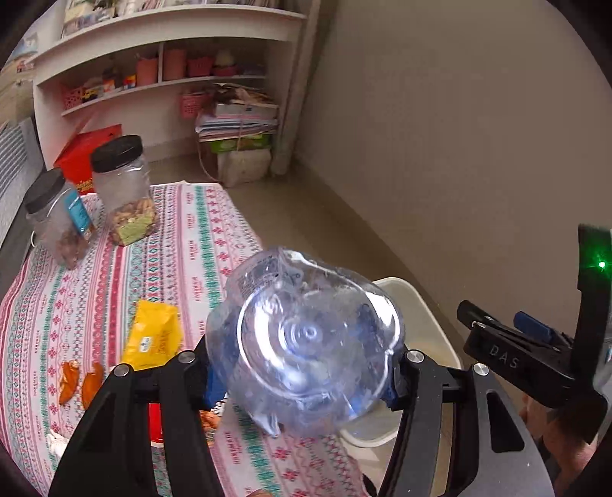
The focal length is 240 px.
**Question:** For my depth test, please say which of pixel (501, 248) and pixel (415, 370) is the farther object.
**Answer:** pixel (501, 248)

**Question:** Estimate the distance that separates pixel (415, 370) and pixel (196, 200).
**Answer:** 46.3cm

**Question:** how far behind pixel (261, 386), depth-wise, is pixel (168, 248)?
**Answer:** 26.9cm

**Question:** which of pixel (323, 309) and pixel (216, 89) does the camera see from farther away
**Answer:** pixel (216, 89)

